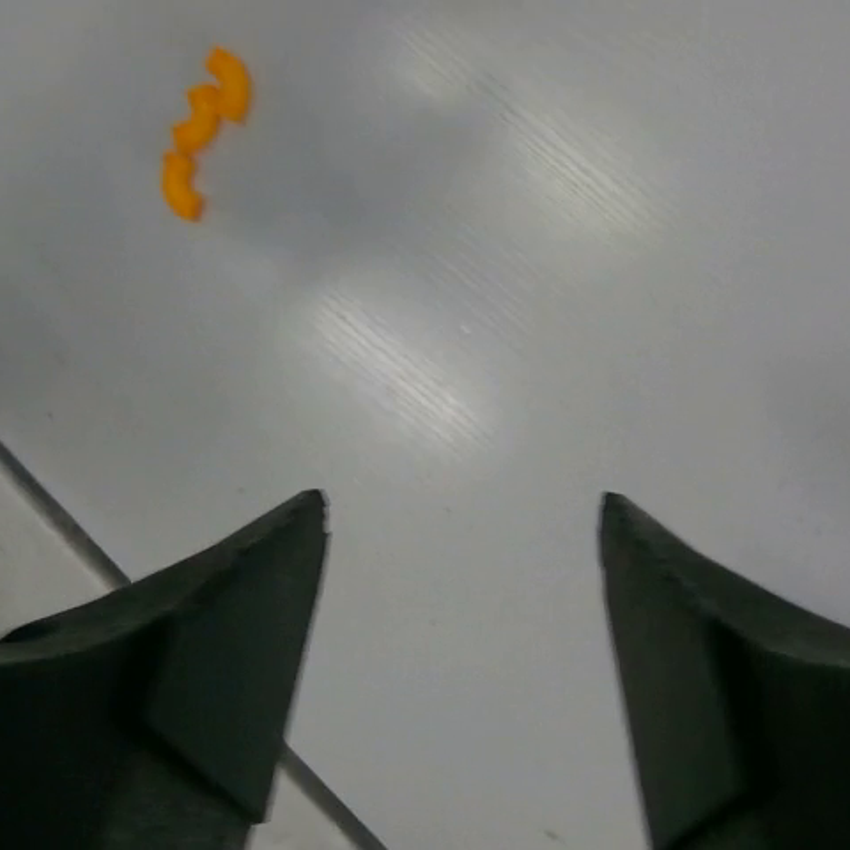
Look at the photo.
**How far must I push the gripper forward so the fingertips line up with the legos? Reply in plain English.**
Along the tool axis, the legos sits beyond the tool tip by 0.315 m.

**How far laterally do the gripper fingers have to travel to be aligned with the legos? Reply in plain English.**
The left/right displacement of the legos relative to the tool tip is 0.167 m left.

